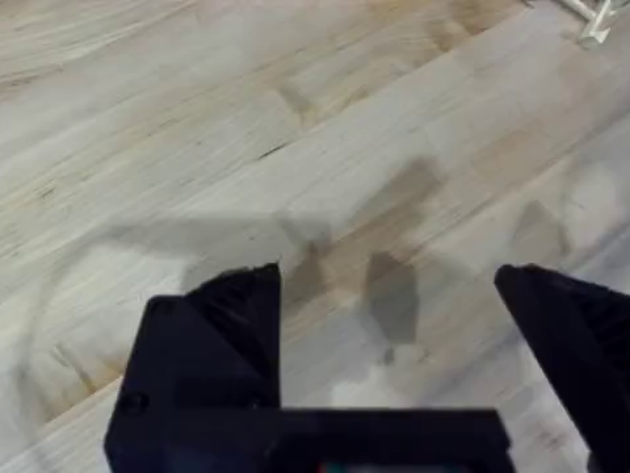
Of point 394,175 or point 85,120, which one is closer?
point 85,120

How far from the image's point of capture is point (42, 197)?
0.346m

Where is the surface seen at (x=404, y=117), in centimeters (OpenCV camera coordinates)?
(7.7, -10.3, 42.3)

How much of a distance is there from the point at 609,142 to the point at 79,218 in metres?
0.474

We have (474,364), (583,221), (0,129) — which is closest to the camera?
(0,129)

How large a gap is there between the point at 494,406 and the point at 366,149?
9.55 inches

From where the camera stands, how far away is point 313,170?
1.307 ft

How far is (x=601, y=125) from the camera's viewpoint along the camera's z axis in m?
0.469

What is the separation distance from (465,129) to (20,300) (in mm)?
388

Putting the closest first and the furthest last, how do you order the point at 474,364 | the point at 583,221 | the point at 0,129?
1. the point at 0,129
2. the point at 474,364
3. the point at 583,221

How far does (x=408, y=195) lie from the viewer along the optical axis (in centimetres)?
41.6

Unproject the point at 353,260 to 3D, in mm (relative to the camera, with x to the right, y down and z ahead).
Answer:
(32, 20, 398)

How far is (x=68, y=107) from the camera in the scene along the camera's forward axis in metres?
0.358

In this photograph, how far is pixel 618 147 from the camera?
47.1 cm

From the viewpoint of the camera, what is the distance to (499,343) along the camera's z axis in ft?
1.378

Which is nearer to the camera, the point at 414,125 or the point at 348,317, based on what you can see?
the point at 348,317

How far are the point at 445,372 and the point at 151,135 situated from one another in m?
0.308

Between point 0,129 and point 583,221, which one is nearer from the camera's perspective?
point 0,129

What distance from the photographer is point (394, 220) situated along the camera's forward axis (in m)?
0.410

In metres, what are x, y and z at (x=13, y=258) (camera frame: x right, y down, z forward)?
(-0.221, 0.016, 0.337)

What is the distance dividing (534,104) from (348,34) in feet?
0.603

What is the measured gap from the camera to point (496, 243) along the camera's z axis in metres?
0.430

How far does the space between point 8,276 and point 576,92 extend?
513 mm
